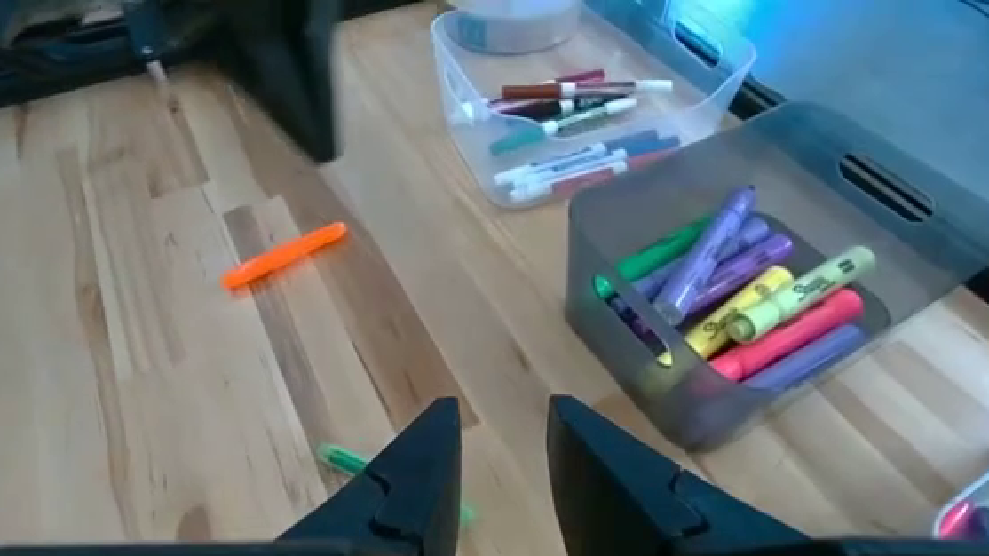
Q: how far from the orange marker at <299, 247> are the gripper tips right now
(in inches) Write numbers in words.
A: Twelve inches.
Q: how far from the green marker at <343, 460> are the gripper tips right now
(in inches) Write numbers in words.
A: Eight inches.
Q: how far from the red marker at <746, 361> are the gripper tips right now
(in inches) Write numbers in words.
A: Ten inches.
